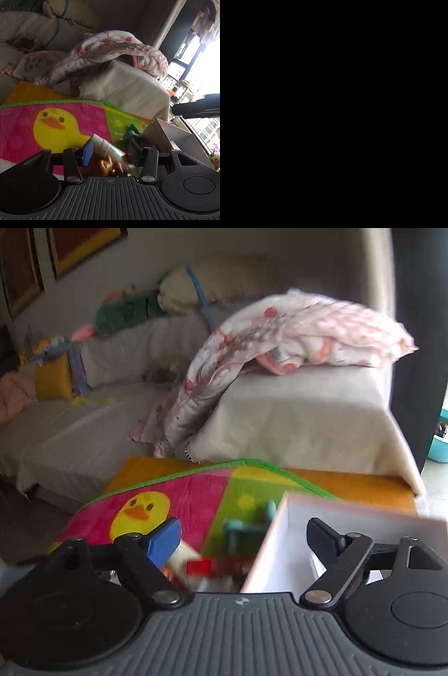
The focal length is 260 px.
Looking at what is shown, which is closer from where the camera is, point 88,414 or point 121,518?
point 121,518

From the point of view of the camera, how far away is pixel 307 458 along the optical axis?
384 mm

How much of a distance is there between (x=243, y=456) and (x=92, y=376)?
122.2cm

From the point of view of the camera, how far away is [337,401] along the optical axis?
0.317m

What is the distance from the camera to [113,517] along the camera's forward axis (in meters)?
0.384

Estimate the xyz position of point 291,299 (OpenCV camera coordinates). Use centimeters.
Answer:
(11.9, -28.3, 40.5)

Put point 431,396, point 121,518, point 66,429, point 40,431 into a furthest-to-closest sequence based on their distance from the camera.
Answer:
point 40,431, point 66,429, point 431,396, point 121,518

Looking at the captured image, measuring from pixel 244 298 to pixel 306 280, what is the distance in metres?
0.249

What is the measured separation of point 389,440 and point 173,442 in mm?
396

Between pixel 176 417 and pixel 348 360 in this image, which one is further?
pixel 176 417

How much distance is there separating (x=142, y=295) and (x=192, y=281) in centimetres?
26.0

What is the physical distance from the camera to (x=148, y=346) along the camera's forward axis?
1.057 metres

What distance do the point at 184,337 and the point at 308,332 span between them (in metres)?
0.785

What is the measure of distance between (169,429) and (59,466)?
1.713 feet

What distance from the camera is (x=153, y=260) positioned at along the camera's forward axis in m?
0.958

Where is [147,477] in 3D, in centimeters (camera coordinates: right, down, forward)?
(-14.3, 4.6, 46.3)

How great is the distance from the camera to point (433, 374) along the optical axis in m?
0.620

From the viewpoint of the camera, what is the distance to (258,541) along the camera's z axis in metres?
0.299

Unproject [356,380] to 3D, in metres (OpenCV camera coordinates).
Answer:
(0.194, -0.108, 0.334)

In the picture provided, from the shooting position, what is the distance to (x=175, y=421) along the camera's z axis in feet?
1.612

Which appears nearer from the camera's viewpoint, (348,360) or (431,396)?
(348,360)

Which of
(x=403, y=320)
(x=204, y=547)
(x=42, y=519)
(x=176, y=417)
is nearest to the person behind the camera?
(x=204, y=547)

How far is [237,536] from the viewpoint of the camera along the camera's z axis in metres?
0.301
